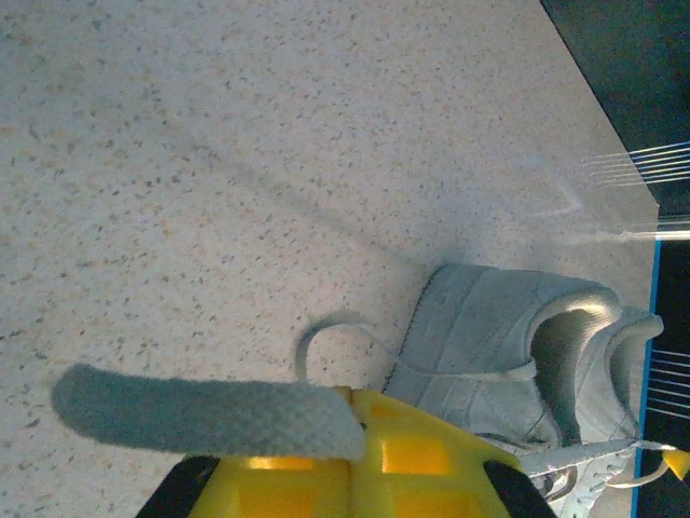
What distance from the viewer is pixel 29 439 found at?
0.161 m

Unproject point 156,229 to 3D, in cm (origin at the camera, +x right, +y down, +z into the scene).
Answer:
(-8.6, -1.3, 19.2)

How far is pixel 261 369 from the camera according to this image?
0.751ft

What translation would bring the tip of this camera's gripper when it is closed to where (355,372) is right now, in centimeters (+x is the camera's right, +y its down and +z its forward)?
(0.6, 4.1, 18.3)

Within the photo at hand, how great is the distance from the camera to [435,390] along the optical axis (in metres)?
0.265

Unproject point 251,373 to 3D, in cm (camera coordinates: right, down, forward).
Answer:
(-5.0, 6.2, 22.5)

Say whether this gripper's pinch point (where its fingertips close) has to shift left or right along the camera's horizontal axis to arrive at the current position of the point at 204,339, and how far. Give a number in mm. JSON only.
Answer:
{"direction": "left", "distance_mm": 71}

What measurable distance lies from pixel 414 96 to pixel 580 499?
0.354 m

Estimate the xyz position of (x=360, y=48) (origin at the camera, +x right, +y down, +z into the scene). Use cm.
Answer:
(1.0, -13.9, 27.6)

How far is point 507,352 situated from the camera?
0.250m

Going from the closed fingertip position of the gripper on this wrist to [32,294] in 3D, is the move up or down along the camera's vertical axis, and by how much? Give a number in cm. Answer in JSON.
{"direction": "up", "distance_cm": 2.0}

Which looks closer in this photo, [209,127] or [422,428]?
[422,428]

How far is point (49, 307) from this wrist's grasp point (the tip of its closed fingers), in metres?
0.139

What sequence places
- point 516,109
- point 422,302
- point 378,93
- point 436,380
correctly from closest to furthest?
point 436,380, point 378,93, point 422,302, point 516,109

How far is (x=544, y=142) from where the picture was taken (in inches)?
18.31

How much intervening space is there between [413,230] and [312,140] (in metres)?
0.107

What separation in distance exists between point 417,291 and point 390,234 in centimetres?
5.2

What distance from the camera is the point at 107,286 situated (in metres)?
0.178

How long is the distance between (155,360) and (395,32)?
0.867 feet

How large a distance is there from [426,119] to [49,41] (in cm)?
24.1

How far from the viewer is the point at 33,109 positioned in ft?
0.528

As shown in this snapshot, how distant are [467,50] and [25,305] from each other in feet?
1.194

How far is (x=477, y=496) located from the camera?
0.180 ft

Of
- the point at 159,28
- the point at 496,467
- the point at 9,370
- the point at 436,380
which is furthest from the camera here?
the point at 436,380

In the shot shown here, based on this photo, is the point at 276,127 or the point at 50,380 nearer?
the point at 50,380

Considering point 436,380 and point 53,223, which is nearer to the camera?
point 53,223

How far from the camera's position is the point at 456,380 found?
259mm
